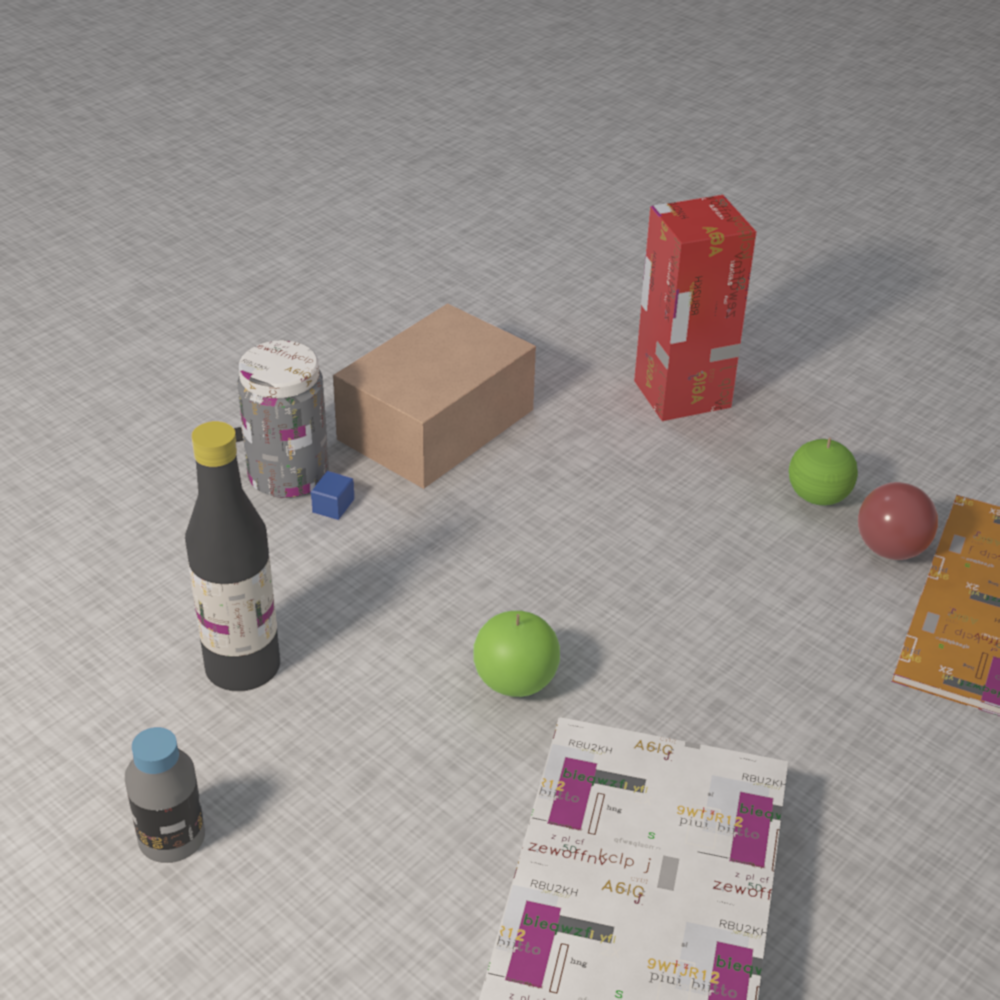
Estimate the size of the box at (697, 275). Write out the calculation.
Actual size ~ 20.9 cm
Opposite edges: (685, 416), (705, 197)
Apparent size = sqrt((705 - 685)**2 + (416 - 197)**2) = 220 px
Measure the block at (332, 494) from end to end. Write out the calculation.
Actual size ~ 3.9 cm
Opposite edges: (326, 516), (338, 474)
Apparent size = sqrt((338 - 326)**2 + (516 - 474)**2) = 44 px
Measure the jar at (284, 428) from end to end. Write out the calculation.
Actual size ~ 13.9 cm
Opposite edges: (275, 341), (292, 497)
Apparent size = sqrt((292 - 275)**2 + (497 - 341)**2) = 157 px
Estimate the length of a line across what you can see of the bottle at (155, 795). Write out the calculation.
Actual size ~ 4.5 cm
Opposite edges: (129, 801), (197, 788)
Apparent size = sqrt((197 - 129)**2 + (801 - 788)**2) = 69 px
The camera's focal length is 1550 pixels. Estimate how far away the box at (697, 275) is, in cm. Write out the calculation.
Distance from the camera = focal length * actual size / apparent size = 1550 * 20.9 / 220 = 147.2 cm
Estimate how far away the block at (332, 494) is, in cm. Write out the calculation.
Distance from the camera = focal length * actual size / apparent size = 1550 * 3.9 / 44 = 137.4 cm
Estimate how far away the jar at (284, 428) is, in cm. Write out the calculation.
Distance from the camera = focal length * actual size / apparent size = 1550 * 13.9 / 157 = 137.2 cm
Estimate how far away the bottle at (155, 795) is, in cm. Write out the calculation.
Distance from the camera = focal length * actual size / apparent size = 1550 * 4.5 / 69 = 101.1 cm
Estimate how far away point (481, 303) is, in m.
1.631
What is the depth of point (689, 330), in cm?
141.9
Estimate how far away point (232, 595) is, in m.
1.139
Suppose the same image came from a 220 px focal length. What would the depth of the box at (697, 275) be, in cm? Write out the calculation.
Distance from the camera = focal length * actual size / apparent size = 220 * 20.9 / 220 = 20.9 cm
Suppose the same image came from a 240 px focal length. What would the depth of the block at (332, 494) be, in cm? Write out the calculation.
Distance from the camera = focal length * actual size / apparent size = 240 * 3.9 / 44 = 21.3 cm
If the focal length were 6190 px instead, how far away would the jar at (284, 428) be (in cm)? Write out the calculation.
Distance from the camera = focal length * actual size / apparent size = 6190 * 13.9 / 157 = 548.0 cm
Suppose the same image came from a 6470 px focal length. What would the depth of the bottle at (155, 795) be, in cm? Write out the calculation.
Distance from the camera = focal length * actual size / apparent size = 6470 * 4.5 / 69 = 422.0 cm
